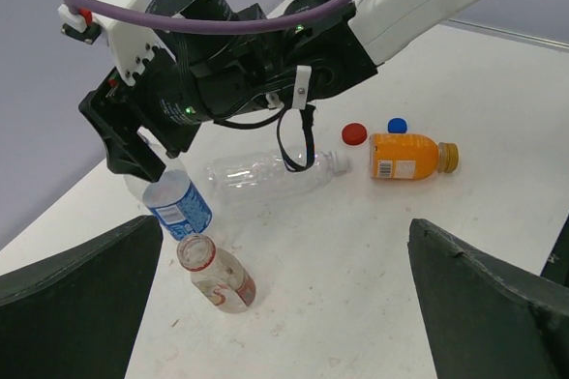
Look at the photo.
* **the short bottle at pixel (170, 196) lateral offset:** left by 14.2 cm
* **depth at the short bottle at pixel (170, 196):** 47.8 cm
